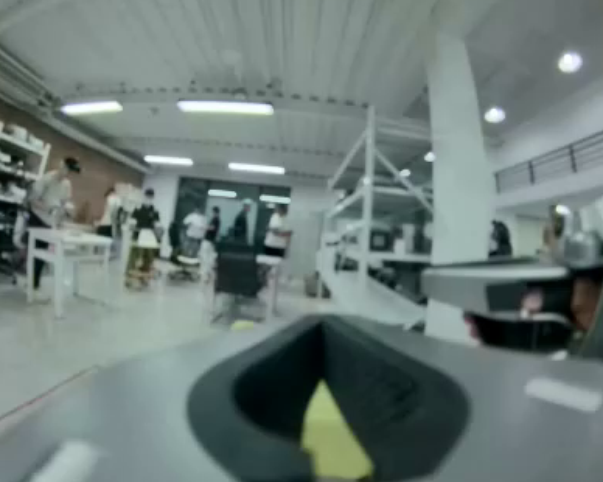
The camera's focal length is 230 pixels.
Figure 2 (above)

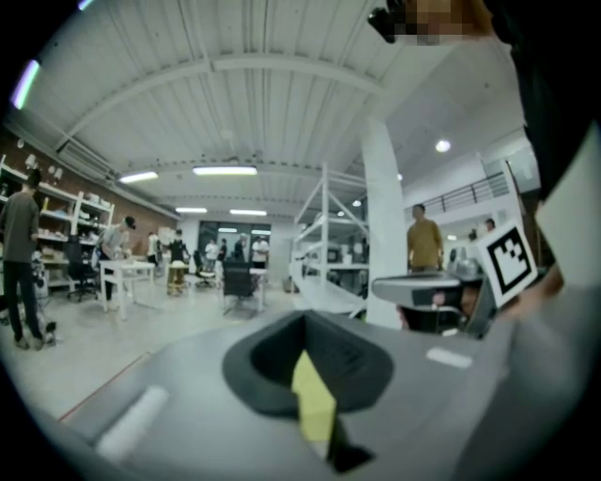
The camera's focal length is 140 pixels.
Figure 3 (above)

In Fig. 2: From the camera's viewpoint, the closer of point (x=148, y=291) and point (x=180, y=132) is point (x=148, y=291).
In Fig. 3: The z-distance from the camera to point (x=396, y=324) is 0.98 metres.
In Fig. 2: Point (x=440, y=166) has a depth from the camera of 1.27 metres.
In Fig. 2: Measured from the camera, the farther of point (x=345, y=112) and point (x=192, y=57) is point (x=345, y=112).
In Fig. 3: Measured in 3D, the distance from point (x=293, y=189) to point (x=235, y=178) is 1.51 metres.
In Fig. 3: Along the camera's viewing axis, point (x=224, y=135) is 1.46 metres out.
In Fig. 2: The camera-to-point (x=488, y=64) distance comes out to 1.46 metres.
